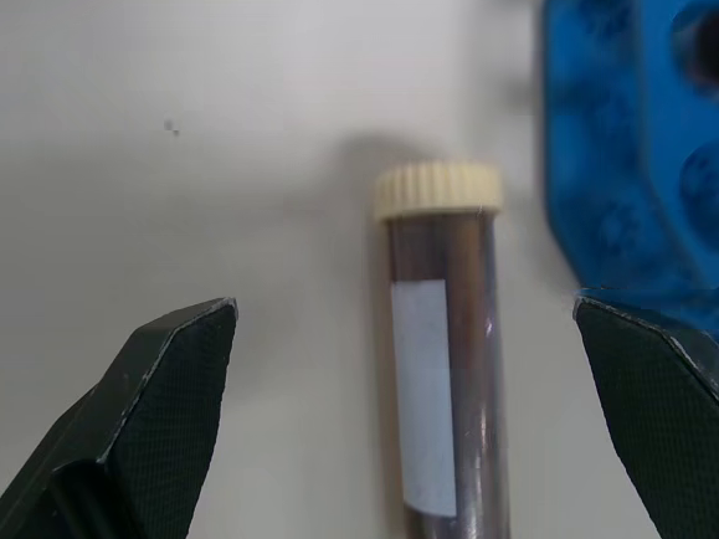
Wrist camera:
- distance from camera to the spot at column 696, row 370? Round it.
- 6 centimeters
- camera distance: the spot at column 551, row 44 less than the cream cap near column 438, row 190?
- nope
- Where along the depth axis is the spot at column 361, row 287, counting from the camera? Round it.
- 15 centimeters
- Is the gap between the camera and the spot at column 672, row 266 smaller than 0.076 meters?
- nope
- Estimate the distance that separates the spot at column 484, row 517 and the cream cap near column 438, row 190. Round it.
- 9 centimeters
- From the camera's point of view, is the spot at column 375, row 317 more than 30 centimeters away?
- nope
